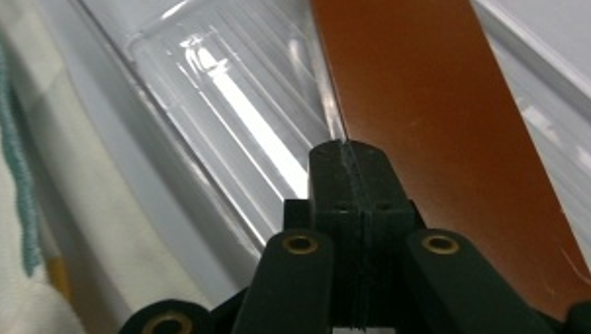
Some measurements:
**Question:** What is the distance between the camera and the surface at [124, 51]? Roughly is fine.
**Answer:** About 196 millimetres

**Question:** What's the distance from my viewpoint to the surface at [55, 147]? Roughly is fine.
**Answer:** About 179 millimetres

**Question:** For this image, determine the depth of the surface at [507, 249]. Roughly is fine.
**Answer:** About 93 millimetres

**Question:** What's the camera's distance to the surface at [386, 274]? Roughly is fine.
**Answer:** About 81 millimetres

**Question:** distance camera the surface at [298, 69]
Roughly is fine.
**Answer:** About 188 millimetres

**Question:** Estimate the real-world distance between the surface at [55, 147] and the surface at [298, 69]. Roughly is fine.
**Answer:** About 108 millimetres

